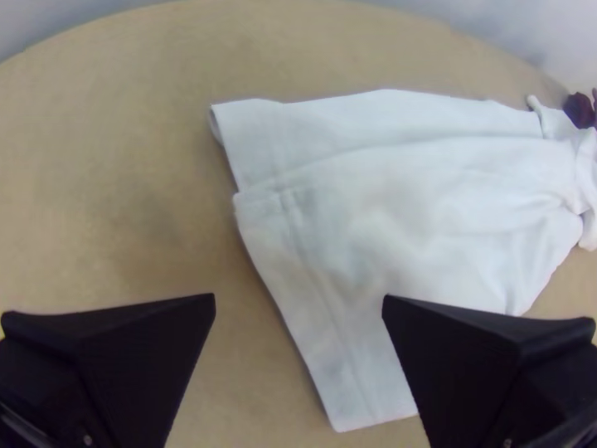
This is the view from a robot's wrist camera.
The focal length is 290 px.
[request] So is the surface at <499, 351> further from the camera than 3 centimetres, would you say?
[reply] yes
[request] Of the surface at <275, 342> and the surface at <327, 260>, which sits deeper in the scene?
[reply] surface at <275, 342>
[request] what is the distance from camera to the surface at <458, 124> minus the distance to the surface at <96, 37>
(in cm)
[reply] 6.2
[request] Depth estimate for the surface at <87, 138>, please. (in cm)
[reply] 13.1
